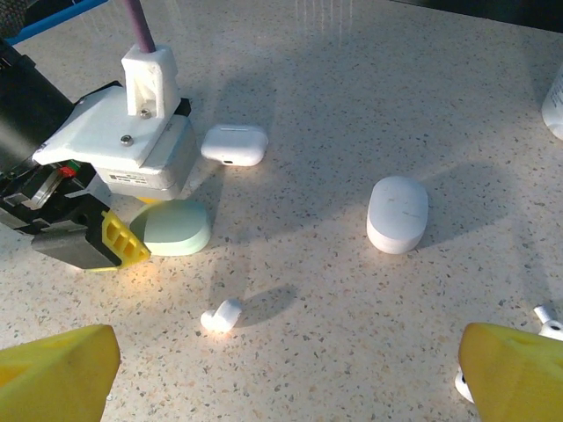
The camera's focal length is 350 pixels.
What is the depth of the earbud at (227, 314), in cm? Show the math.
Actual size: about 2.7 cm
Edges: (205, 327), (241, 307)
Size in pixels = sqrt((241 - 205)^2 + (327 - 307)^2) = 41 px
Distance from the camera = focal length * actual size / size in pixels = 350 * 2.7 / 41 = 23.0 cm
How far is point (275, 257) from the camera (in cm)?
25.7
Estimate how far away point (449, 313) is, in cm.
22.0
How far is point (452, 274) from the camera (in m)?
0.236
